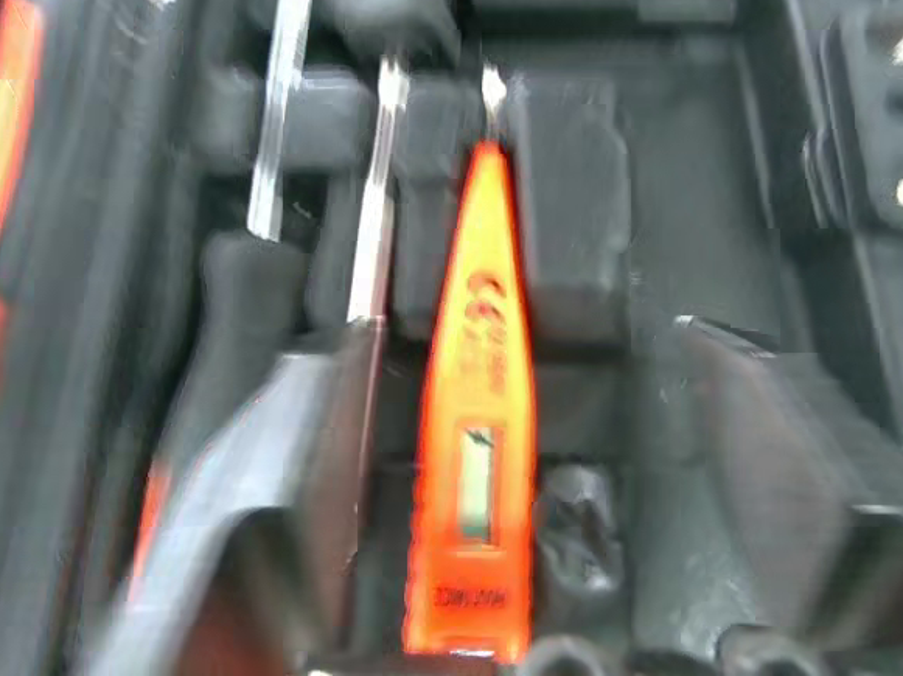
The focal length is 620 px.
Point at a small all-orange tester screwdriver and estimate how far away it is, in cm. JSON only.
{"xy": [470, 552], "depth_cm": 8.2}
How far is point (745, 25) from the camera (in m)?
0.123
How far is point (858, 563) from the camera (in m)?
0.064
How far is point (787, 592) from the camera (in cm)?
7.2
